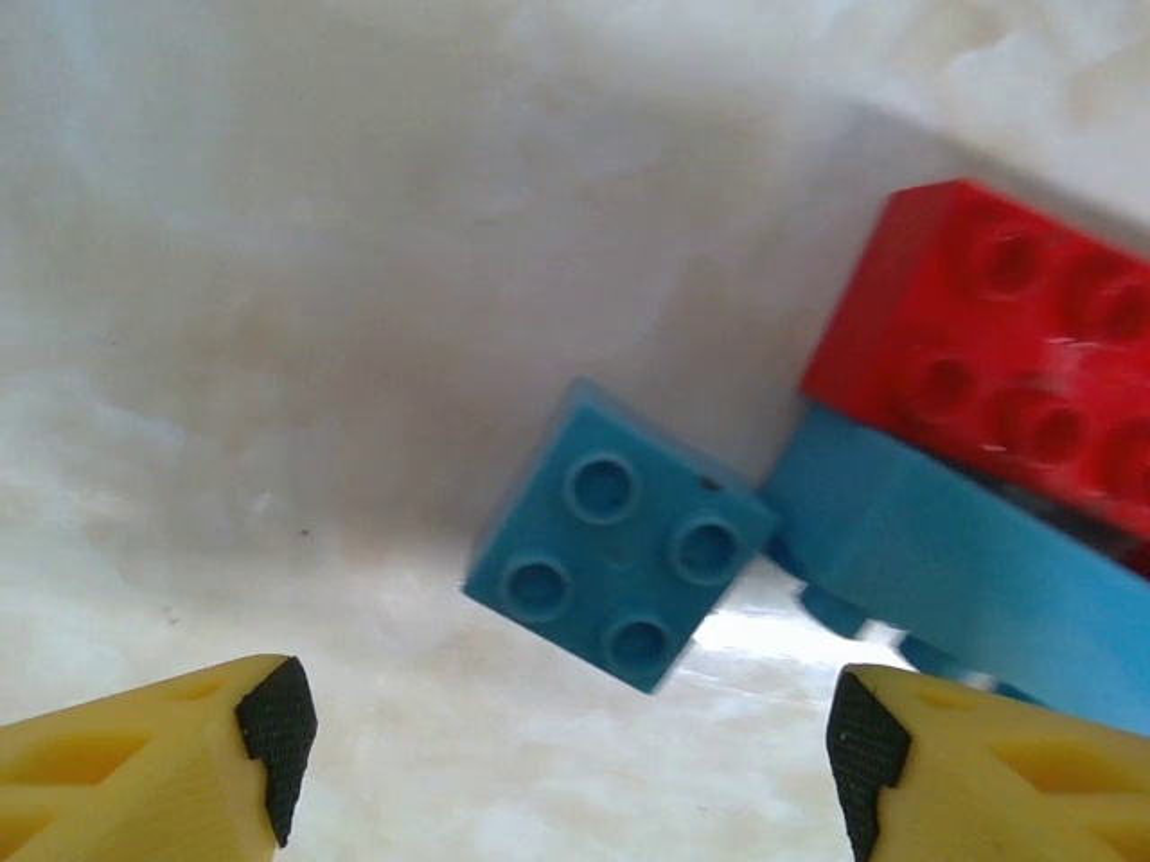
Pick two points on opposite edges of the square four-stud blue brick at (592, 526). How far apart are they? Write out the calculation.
True size ~ 3.1 cm
Edges: (519, 483), (718, 600)
Size in pixels = sqrt((718 - 519)**2 + (600 - 483)**2) = 231 px
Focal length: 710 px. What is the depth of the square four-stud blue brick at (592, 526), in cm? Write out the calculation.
Depth = focal length * true size / size in pixels = 710 * 3.1 / 231 = 9.5 cm
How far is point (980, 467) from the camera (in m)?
0.092
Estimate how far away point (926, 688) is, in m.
0.081
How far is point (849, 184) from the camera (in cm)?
10.2
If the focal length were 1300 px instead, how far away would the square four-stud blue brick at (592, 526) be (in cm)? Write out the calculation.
Depth = focal length * true size / size in pixels = 1300 * 3.1 / 231 = 17.4 cm
